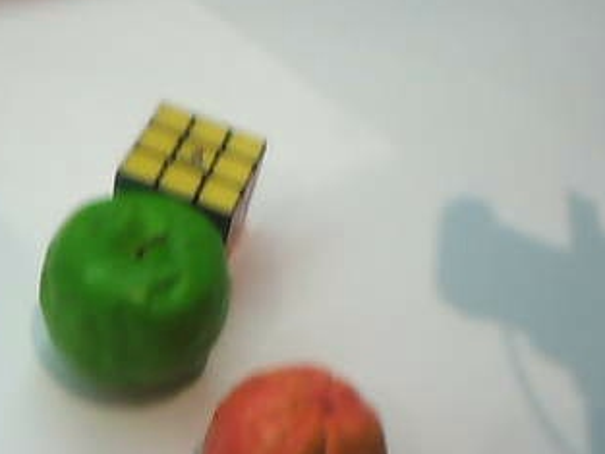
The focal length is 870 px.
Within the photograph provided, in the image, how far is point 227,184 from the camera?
40.7 cm

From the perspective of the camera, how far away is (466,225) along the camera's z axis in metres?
0.518

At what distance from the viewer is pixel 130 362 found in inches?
13.79

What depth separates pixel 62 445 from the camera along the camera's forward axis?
1.193 feet

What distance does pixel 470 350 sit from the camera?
0.455 metres

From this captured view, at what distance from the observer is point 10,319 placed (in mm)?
397

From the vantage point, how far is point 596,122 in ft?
2.061

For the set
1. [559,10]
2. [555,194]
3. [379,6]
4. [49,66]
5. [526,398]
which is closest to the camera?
[526,398]

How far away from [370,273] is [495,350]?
77 mm

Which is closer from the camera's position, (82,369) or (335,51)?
(82,369)

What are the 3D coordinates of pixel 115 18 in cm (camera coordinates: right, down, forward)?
(-12.1, -13.5, 56.6)

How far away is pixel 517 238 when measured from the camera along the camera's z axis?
521mm

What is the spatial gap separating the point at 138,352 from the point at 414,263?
0.191 metres

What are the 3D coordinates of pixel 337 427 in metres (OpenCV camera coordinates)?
(0.013, 0.073, 0.320)

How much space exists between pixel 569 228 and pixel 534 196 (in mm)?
30

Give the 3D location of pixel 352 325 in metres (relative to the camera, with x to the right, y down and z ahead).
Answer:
(0.026, 0.050, 0.446)

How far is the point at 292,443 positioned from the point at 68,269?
113mm

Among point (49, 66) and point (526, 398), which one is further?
point (49, 66)

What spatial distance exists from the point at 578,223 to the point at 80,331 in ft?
1.085

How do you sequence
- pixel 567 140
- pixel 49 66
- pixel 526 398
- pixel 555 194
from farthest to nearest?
pixel 567 140 > pixel 555 194 > pixel 49 66 > pixel 526 398

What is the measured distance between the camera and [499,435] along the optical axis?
423 mm

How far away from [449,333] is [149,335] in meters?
0.179

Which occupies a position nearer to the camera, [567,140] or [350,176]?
[350,176]
